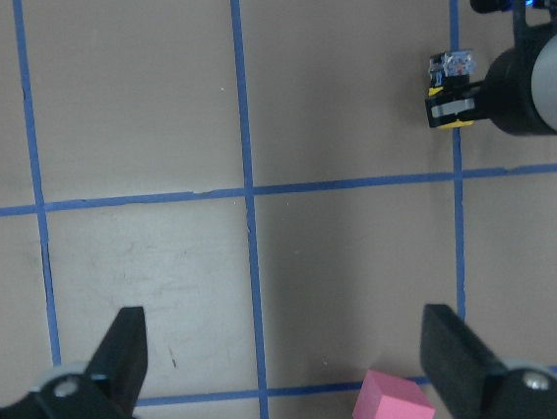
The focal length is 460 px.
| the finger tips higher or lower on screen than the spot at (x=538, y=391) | higher |
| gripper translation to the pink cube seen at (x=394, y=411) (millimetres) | right: 134, down: 242, forward: 282 |
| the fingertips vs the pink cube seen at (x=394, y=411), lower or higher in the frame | higher |
